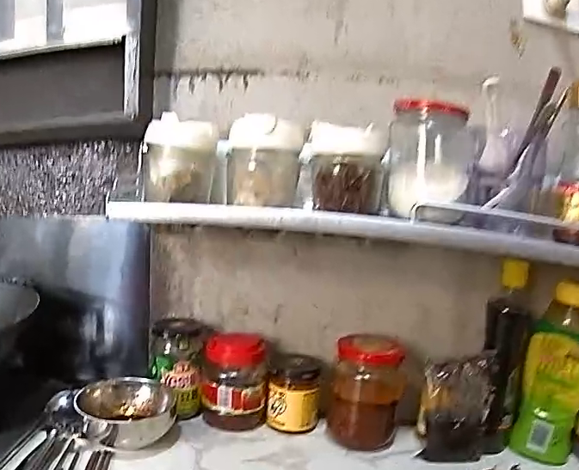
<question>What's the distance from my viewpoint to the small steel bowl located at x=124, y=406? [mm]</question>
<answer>~604mm.</answer>
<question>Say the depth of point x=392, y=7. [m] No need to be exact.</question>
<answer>~0.64m.</answer>
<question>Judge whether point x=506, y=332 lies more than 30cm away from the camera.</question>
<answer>Yes.</answer>
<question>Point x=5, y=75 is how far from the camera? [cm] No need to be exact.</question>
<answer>~64cm.</answer>
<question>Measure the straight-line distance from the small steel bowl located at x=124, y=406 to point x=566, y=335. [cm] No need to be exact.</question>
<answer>~57cm.</answer>
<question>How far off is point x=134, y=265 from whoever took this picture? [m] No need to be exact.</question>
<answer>~0.70m.</answer>
